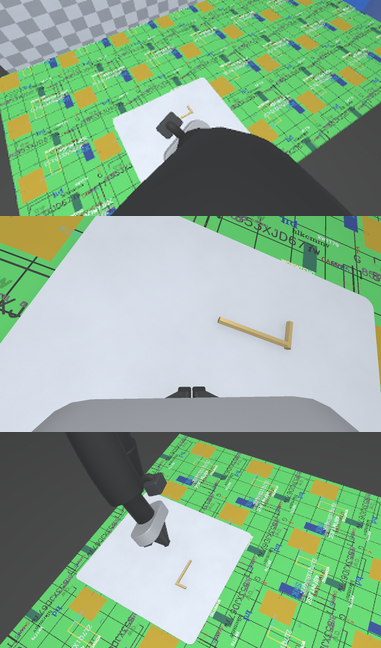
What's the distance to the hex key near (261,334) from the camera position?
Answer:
It's roughly 0.16m from the lens.
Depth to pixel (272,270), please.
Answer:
About 0.19m.
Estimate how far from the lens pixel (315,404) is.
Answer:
Around 0.07m.
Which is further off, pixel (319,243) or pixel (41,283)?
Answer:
I think pixel (319,243).
